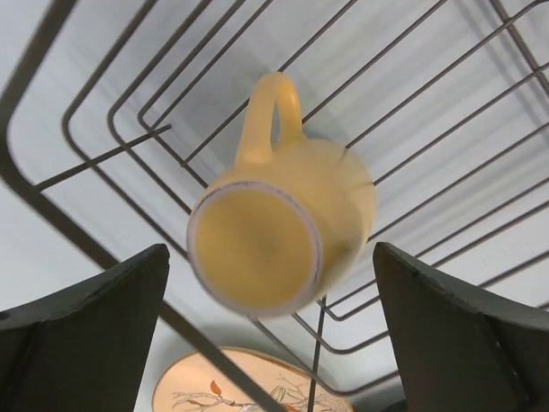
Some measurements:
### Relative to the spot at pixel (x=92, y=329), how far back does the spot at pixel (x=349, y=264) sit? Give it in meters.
0.064m

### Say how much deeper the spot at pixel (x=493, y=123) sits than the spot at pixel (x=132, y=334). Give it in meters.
0.104m

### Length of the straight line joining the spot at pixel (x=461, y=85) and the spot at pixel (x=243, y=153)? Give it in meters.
0.149m

